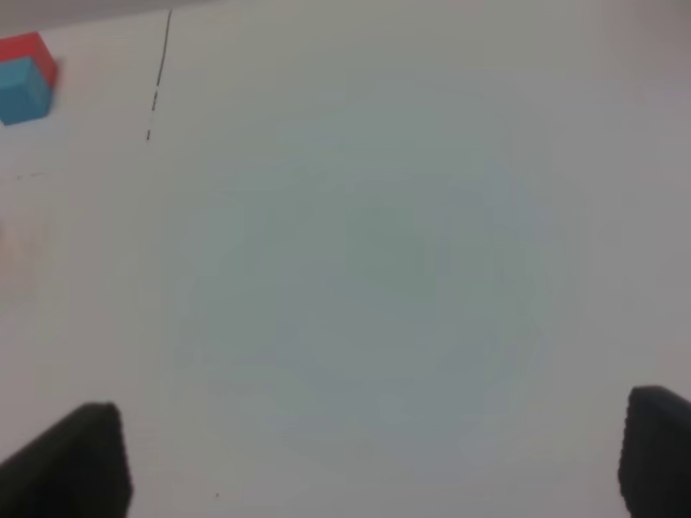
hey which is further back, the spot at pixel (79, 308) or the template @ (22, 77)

The template @ (22, 77).

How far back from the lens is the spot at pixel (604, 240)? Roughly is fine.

About 45 centimetres.

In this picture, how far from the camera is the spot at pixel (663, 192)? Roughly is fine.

About 47 centimetres.

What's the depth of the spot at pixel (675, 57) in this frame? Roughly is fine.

About 56 centimetres.

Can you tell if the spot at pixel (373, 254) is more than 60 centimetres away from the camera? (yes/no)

No.

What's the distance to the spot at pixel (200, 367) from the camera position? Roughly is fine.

About 43 centimetres.

